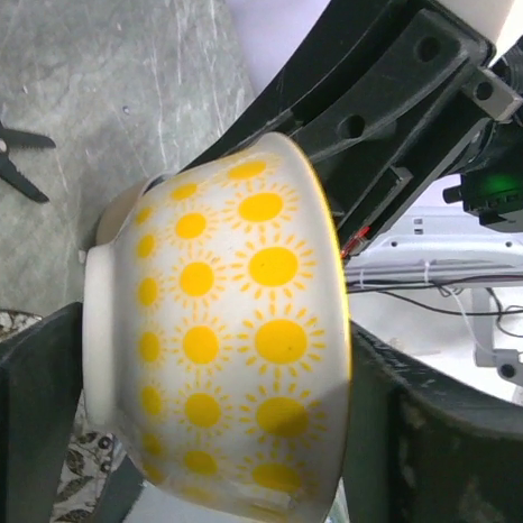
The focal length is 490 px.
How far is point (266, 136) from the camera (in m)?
0.139
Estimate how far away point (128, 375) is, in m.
0.115
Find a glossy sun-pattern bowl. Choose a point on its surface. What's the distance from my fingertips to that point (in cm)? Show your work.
Where the fingertips would meet: at (202, 313), depth ~ 14.9 cm
Glossy sun-pattern bowl: at (218, 314), depth ~ 10.7 cm
Ahead = object depth - fingertip depth = 10.7 - 14.9 = -4.2 cm
Right of the fingertips ~ 0.5 cm
Down from the fingertips ~ -0.5 cm
Total distance = sqrt(ahead**2 + right**2 + down**2) = sqrt((-4.2)**2 + 0.5**2 + (-0.5)**2) = 4.3 cm
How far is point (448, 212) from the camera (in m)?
0.472
